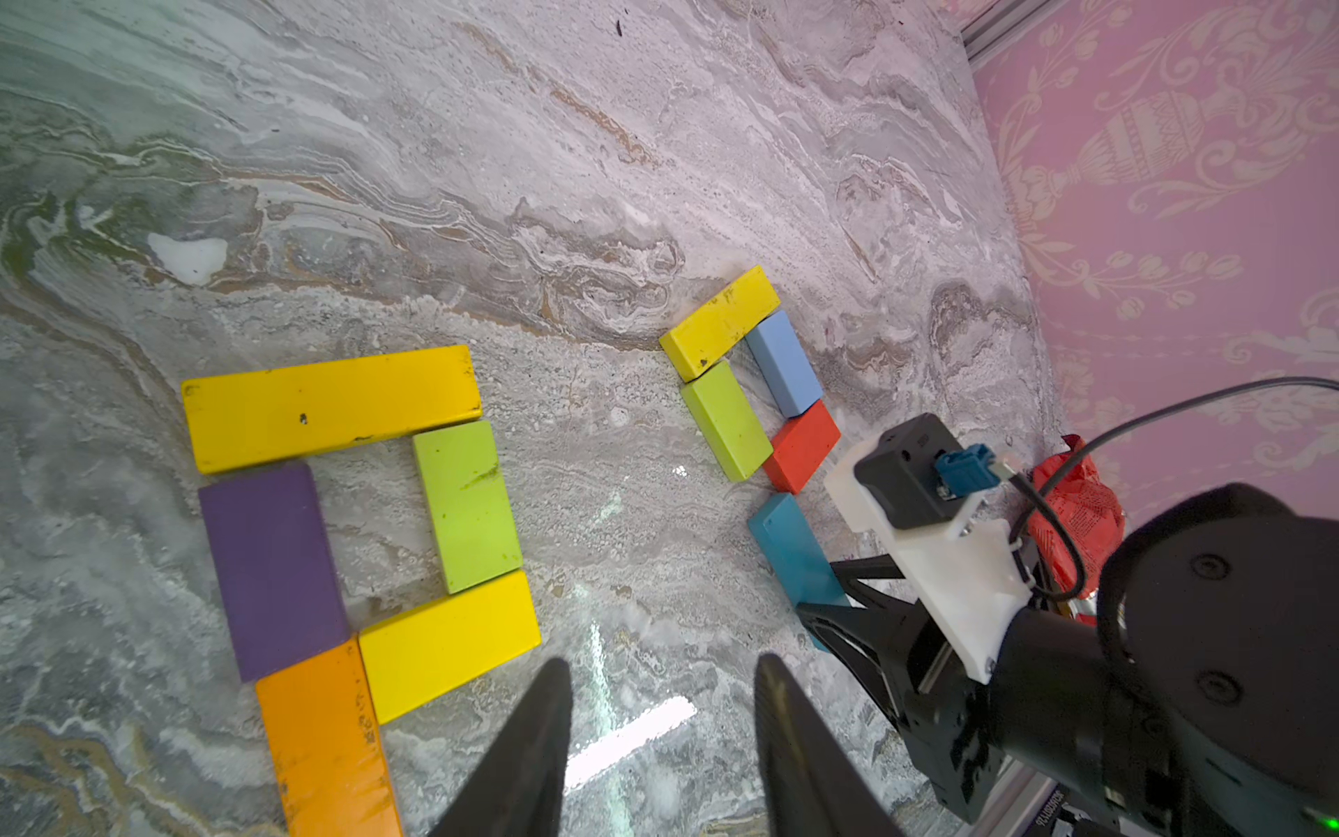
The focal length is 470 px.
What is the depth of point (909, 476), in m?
0.177
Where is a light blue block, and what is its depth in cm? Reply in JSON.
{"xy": [774, 344], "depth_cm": 29.9}
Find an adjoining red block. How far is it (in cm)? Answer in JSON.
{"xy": [806, 440], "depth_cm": 29.9}
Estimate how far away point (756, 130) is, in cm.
34.8
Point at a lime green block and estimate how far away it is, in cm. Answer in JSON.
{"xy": [457, 451], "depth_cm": 19.2}
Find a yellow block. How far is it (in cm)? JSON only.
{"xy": [300, 411], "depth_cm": 16.7}
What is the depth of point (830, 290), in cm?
36.1
